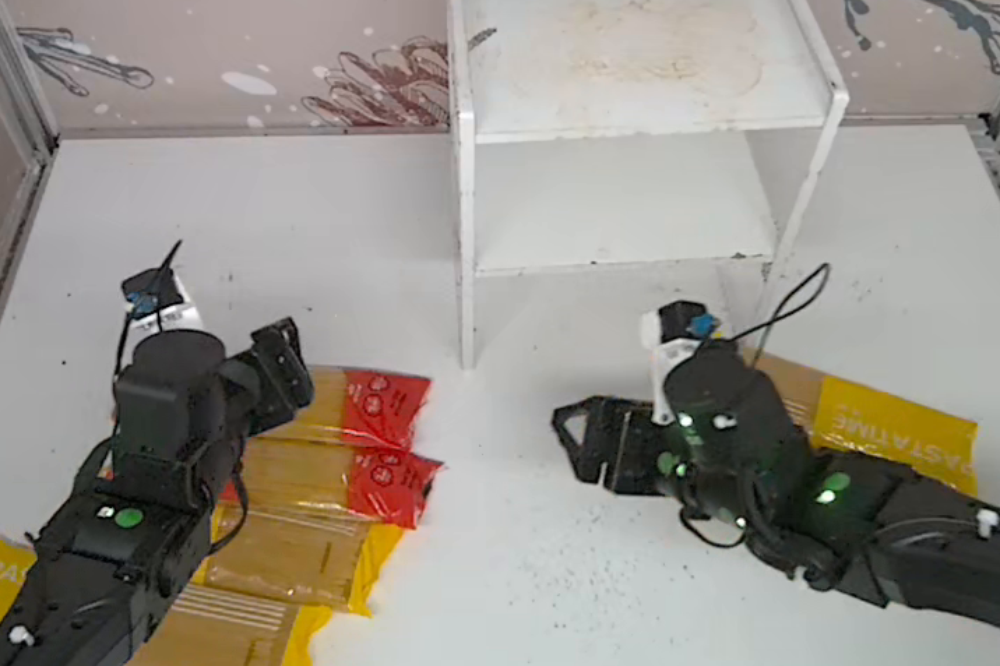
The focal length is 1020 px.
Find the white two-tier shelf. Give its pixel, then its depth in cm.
(666, 120), 78.2 cm
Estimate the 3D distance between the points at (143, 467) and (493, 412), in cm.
43.6
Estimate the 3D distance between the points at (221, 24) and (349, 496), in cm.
55.3
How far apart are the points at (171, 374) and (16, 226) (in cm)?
69.8
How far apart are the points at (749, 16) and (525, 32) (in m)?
0.191
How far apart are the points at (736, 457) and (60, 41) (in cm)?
91.9
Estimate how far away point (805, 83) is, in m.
0.806
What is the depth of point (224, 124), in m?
1.260
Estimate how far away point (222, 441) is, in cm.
65.6
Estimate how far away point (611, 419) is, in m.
0.756
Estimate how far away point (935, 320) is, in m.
1.057
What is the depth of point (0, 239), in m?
1.206
